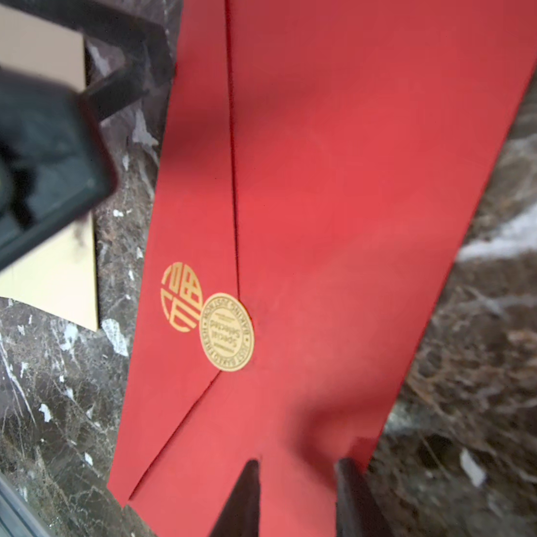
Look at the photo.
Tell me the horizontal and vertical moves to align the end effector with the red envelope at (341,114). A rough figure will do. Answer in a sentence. Slide 1 cm to the right and 9 cm up.
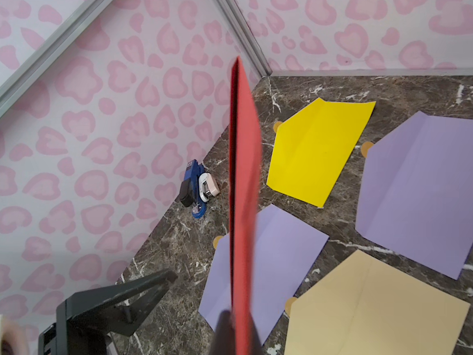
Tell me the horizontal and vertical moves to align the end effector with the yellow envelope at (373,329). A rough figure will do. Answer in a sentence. Slide 17 cm to the right and 22 cm down.
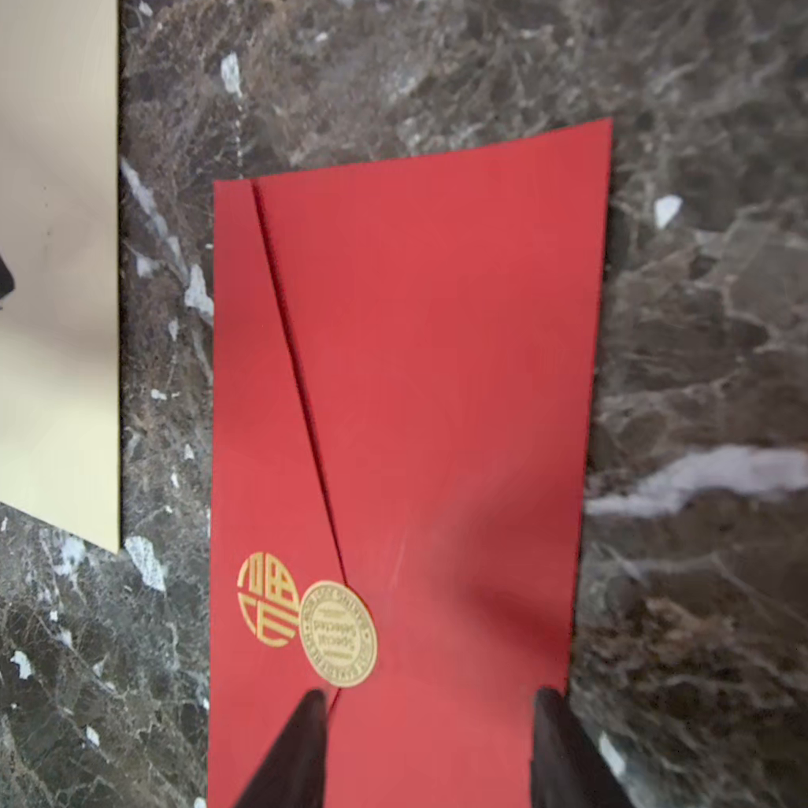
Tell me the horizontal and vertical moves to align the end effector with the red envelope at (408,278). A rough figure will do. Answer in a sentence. Slide 1 cm to the left and 6 cm up.
